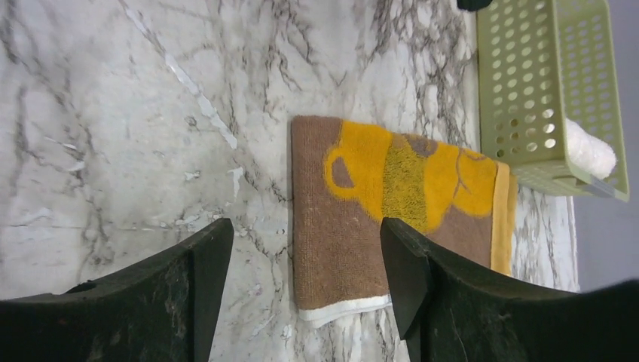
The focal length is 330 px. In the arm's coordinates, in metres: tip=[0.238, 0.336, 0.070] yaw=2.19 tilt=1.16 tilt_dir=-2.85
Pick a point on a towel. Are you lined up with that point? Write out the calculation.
Towel: pixel (362, 219)
Where the gripper would land if it went straight down: (252, 228)
Offset right in the image: about 0.074 m
Offset up in the image: about 0.007 m
Image right, in the arm's axes = (cos(yaw), sin(yaw)) = (cos(2.19), sin(2.19)) = (-0.580, 0.814)
Image up, in the arm's axes = (-sin(yaw), cos(yaw)) = (-0.814, -0.580)
Move = offset right * image right + offset up * image up = 0.074 * (-0.580, 0.814) + 0.007 * (-0.814, -0.580) = (-0.049, 0.056) m
New position = tip + move = (0.238, 0.336) + (-0.049, 0.056) = (0.189, 0.392) m
Length of the move = sqrt((-0.049)^2 + 0.056^2) = 0.074 m
Lined up (within 0.02 m)? 0.074 >= 0.02, so no
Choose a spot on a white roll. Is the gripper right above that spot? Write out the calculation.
White roll: pixel (591, 151)
Where the gripper would land if it went straight down: (252, 228)
Offset right in the image: about 0.362 m
Offset up in the image: about 0.088 m
Image right, in the arm's axes = (cos(yaw), sin(yaw)) = (cos(2.19), sin(2.19)) = (-0.580, 0.814)
Image up, in the arm's axes = (-sin(yaw), cos(yaw)) = (-0.814, -0.580)
Move = offset right * image right + offset up * image up = 0.362 * (-0.580, 0.814) + 0.088 * (-0.814, -0.580) = (-0.282, 0.244) m
New position = tip + move = (0.238, 0.336) + (-0.282, 0.244) = (-0.044, 0.580) m
Length of the move = sqrt((-0.282)^2 + 0.244^2) = 0.373 m
Lined up (within 0.02 m)? 0.373 >= 0.02, so no
